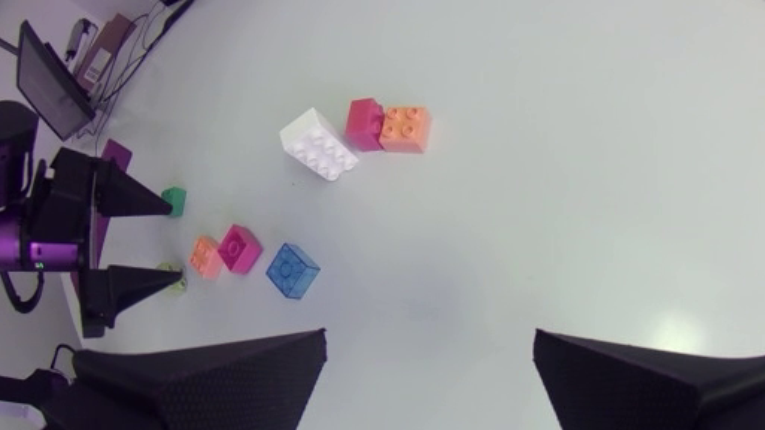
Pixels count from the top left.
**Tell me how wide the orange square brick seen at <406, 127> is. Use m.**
0.034 m

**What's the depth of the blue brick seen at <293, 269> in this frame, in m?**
0.242 m

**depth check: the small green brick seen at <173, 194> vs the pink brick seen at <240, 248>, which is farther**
the small green brick

